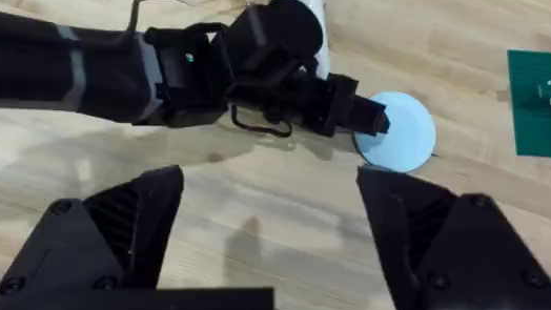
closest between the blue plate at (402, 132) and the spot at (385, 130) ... the spot at (385, 130)
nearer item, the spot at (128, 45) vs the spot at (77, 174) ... the spot at (128, 45)
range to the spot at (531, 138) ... 22 inches
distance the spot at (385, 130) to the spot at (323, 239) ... 6 inches
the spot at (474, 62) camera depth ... 23 inches
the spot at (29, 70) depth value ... 10 inches
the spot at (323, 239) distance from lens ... 20 inches
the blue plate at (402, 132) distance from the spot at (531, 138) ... 7 inches
